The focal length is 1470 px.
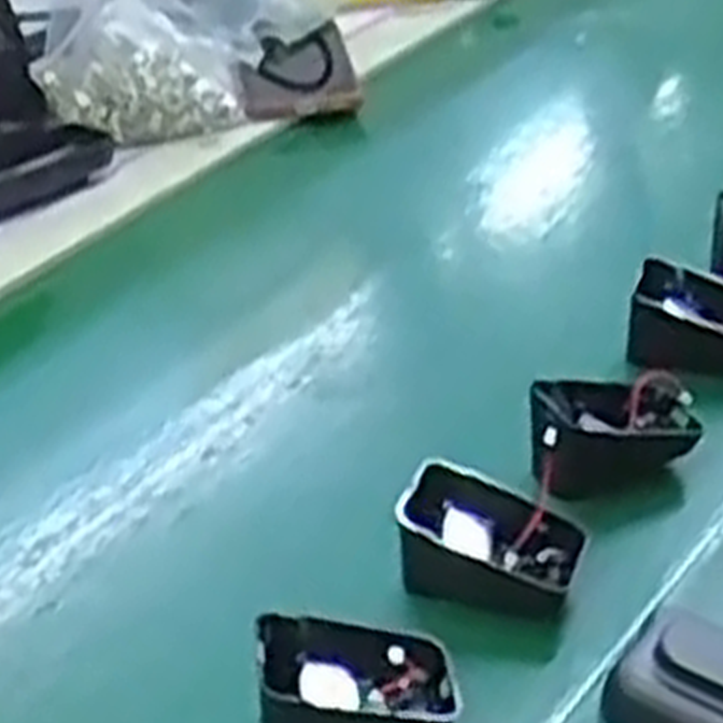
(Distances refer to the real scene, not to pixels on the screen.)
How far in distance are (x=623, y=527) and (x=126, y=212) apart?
0.433 metres

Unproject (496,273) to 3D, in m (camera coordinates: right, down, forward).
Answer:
(0.090, -0.059, 1.012)

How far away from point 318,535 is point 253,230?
39.2 cm

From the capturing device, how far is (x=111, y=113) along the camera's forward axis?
0.940 meters

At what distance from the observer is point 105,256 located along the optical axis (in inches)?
36.05

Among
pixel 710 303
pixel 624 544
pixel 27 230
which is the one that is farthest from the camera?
pixel 27 230

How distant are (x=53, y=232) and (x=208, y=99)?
13.7 centimetres

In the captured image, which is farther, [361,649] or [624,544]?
[624,544]

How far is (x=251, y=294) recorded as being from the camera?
0.992 metres

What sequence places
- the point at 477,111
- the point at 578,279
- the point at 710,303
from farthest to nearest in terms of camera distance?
the point at 477,111 > the point at 578,279 > the point at 710,303

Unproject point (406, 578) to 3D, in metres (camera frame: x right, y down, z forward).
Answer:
(0.017, 0.084, 0.573)

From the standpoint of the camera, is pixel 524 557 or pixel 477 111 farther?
pixel 477 111

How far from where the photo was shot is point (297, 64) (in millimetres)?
1203

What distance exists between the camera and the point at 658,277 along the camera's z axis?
27.81 inches

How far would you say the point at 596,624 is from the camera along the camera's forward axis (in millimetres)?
571

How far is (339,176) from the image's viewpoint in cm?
100.0

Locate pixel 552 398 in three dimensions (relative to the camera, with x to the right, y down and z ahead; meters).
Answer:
(0.079, 0.016, 0.622)

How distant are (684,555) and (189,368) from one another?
464 mm

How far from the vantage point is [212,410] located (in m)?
0.690

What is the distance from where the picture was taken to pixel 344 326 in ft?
2.474

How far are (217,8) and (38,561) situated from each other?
452 millimetres

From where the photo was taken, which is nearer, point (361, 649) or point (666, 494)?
point (361, 649)

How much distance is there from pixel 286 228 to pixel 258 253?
0.99 inches
